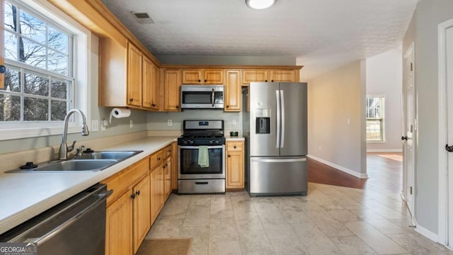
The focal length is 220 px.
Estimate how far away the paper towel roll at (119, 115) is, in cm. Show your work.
Edge pixels: (109, 118), (130, 110)
Real size ≈ 26.2 cm
Apparent size = √((130 - 109)² + (118 - 110)²) = 22 px
Distance = focal length × real size / apparent size = 220 × 26.2 / 22 = 262.0 cm
